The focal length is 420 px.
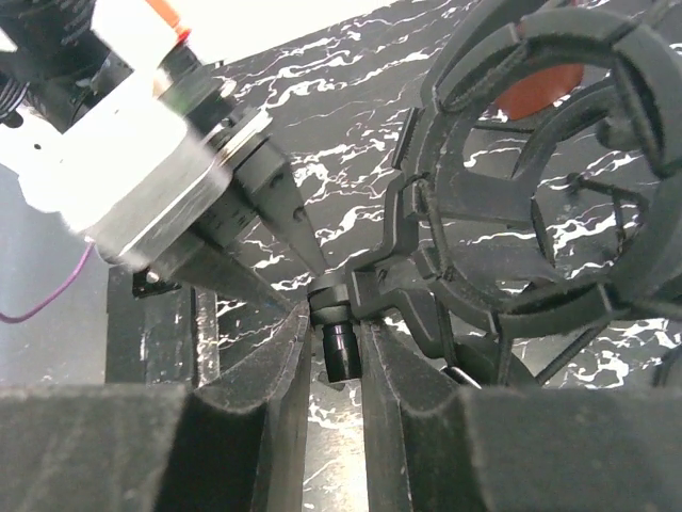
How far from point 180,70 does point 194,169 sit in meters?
0.027

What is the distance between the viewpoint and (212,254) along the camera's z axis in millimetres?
181

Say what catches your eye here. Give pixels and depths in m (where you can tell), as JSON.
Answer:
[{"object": "short black post", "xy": [341, 347], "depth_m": 0.131}, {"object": "black shock-mount cage", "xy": [544, 181]}]

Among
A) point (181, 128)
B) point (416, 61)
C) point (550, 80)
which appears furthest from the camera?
point (416, 61)

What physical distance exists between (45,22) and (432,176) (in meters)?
0.150

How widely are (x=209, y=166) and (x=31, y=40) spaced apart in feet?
0.325

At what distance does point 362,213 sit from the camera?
18.97 inches

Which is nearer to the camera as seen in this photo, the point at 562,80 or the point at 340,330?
the point at 340,330

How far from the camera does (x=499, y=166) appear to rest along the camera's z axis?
0.454 m

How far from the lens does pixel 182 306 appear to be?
20.16 inches

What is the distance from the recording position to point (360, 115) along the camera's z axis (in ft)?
1.746

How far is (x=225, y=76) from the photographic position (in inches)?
24.86

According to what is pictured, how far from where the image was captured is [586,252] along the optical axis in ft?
1.309

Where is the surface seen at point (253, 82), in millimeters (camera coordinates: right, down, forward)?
(-130, -260, 609)

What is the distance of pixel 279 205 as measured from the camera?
0.646 ft

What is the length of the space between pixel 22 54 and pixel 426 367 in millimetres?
189

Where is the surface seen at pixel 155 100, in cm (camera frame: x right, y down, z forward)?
(-5.0, -4.3, 11.2)

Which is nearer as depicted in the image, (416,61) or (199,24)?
(416,61)
